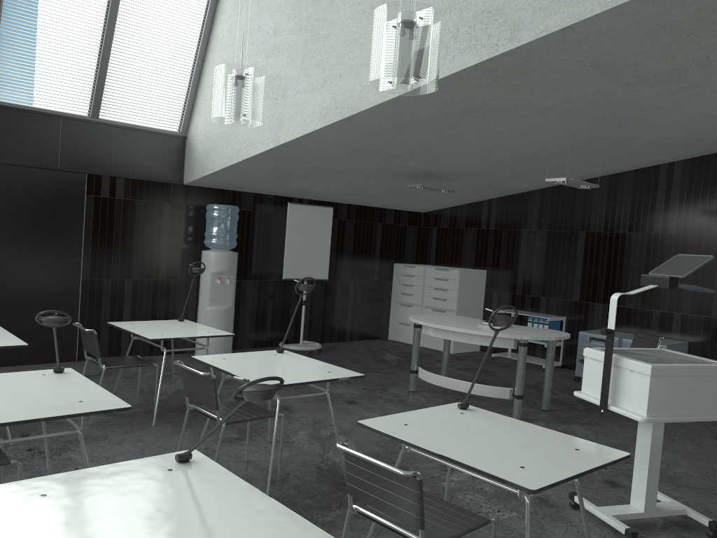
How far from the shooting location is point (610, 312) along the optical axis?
10.6ft

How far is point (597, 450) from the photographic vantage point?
2.53 meters

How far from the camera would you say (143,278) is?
22.8 ft

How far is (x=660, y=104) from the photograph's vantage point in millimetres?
4976

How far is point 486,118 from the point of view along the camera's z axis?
517 centimetres

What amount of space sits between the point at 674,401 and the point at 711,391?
0.76ft

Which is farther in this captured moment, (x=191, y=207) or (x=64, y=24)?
(x=191, y=207)

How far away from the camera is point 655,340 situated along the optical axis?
19.1 ft

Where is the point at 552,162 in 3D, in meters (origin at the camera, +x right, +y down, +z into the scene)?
(2.13, -1.16, 6.80)

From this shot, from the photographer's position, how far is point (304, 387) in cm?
605

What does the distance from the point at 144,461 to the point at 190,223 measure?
5.42 m

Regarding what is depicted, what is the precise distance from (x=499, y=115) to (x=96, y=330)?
4.67 meters

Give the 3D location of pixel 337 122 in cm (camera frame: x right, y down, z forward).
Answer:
(-18, -121, 513)

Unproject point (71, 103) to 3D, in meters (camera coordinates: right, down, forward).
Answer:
(-2.92, -1.68, 6.31)

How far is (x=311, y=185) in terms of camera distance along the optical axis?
24.5ft

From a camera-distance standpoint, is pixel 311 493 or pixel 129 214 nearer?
pixel 311 493

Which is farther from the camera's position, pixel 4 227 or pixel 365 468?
pixel 4 227

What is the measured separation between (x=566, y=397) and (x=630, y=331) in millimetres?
1528

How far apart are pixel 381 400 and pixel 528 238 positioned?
12.1 feet

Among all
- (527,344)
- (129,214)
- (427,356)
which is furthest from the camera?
(427,356)

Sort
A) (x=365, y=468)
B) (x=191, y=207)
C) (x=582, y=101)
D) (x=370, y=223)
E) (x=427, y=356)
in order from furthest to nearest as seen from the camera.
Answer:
(x=370, y=223) > (x=427, y=356) > (x=191, y=207) > (x=582, y=101) > (x=365, y=468)

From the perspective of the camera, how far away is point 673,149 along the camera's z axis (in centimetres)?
642

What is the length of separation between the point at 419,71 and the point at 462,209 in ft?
20.6
